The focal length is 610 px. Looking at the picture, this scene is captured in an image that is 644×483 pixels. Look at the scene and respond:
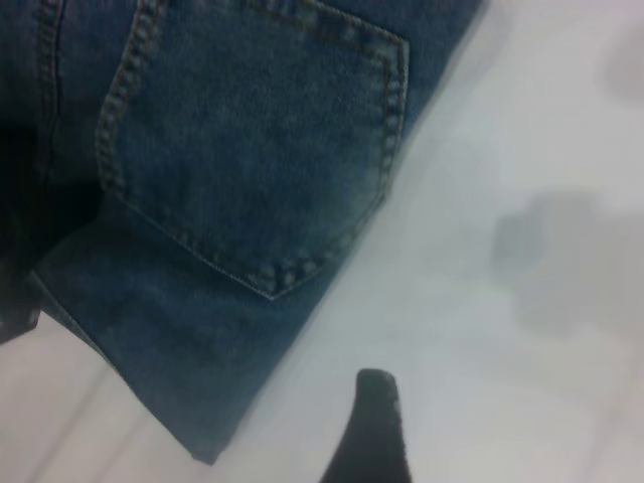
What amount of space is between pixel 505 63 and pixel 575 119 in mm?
35

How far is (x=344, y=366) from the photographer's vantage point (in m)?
0.302

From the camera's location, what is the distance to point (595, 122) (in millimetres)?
239

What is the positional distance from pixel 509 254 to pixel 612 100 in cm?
7.1

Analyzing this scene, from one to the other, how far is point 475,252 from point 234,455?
17.4 cm

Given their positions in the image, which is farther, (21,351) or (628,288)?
(21,351)

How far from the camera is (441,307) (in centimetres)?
27.7

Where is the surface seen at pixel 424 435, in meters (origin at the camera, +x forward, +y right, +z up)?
(0.293, 0.051, -0.090)

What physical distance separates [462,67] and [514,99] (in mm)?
25

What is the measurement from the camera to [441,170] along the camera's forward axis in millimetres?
264

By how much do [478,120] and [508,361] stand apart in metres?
0.106

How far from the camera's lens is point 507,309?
0.874 feet

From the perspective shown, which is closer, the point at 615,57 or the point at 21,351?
the point at 615,57

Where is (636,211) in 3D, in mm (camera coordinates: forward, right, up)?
(240, 124, 14)

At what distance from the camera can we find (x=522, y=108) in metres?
0.247

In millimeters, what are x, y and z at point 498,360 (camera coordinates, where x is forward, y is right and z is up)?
(273, 81, -50)

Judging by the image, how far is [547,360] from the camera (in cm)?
26.5

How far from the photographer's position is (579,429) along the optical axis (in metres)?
0.267

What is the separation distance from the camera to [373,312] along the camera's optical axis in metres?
0.290
